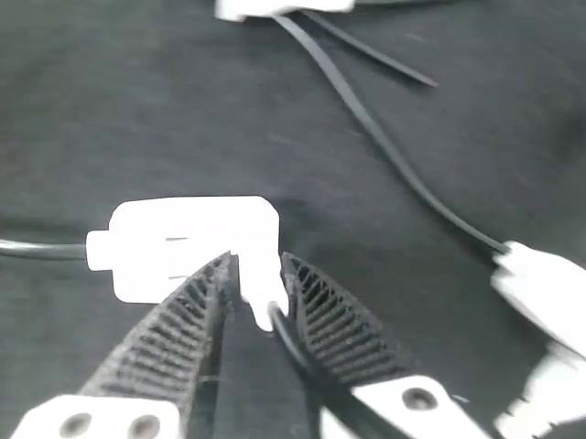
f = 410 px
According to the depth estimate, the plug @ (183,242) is 5.2 inches from the camera.
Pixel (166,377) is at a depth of 3.3 inches.
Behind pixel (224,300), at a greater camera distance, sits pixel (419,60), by 1.3 inches.
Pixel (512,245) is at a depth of 6.0 inches.
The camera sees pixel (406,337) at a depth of 6.0 inches.
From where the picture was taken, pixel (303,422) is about 5.9 inches away.
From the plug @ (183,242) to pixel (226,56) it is 2.5 inches.
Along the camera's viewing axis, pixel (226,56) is 5.4 inches out.
